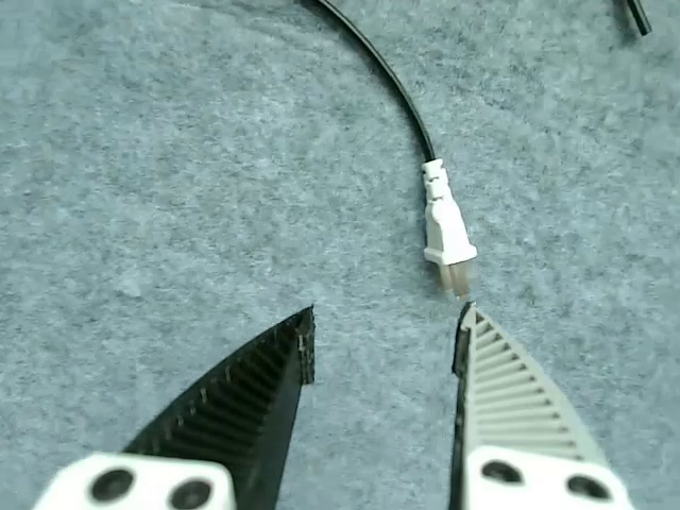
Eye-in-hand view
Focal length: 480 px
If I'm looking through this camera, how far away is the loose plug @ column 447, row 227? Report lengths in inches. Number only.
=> 7.0
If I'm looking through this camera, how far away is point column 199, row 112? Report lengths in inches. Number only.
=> 7.3
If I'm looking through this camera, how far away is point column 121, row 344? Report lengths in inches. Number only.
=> 8.5
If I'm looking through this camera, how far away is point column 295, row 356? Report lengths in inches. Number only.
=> 4.7
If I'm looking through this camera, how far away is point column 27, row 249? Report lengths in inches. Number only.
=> 8.0
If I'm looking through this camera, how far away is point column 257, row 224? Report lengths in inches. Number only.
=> 7.8
